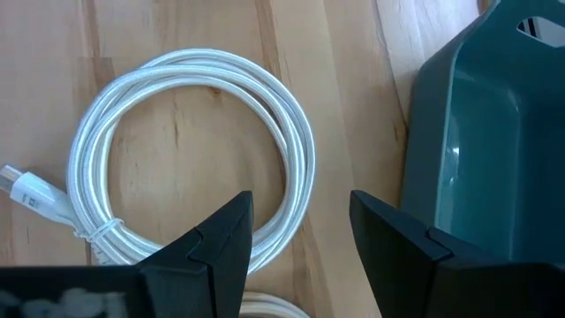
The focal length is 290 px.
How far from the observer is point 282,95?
0.190m

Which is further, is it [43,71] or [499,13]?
[499,13]

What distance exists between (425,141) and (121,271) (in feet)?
0.676

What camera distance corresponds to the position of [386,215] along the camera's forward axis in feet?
0.288

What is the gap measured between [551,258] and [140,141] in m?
0.312

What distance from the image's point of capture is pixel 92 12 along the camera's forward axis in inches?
7.00

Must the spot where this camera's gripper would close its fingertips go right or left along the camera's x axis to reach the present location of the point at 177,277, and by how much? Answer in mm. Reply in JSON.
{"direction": "left", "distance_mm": 26}

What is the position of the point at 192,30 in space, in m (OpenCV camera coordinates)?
(-0.061, -0.087, 0.194)

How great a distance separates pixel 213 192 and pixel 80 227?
0.072 meters

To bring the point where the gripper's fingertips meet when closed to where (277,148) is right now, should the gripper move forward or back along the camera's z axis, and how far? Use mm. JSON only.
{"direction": "forward", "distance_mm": 91}

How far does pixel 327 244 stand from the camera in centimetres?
20.2

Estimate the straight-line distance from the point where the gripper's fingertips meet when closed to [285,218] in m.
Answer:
0.073

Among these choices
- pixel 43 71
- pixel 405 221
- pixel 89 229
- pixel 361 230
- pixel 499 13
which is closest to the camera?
pixel 405 221

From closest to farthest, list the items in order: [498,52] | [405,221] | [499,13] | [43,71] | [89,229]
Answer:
[405,221]
[89,229]
[43,71]
[499,13]
[498,52]

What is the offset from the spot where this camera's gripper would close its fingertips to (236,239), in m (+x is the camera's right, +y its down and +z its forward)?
(-0.023, 0.002, -0.035)

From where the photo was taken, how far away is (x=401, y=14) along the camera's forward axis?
246mm

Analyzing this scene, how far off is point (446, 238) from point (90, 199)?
158 millimetres

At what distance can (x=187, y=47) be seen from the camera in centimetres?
19.2

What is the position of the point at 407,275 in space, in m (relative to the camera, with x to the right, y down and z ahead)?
(0.033, 0.030, 0.074)

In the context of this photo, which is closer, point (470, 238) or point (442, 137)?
point (442, 137)

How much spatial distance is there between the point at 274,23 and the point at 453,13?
176mm

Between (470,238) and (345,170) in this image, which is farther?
(470,238)

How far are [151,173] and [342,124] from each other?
13.7cm

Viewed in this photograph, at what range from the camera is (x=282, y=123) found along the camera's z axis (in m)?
0.189

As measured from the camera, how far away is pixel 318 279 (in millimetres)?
197

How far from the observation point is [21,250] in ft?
0.503

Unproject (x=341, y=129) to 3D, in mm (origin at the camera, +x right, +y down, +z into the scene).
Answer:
(44, -22, 216)
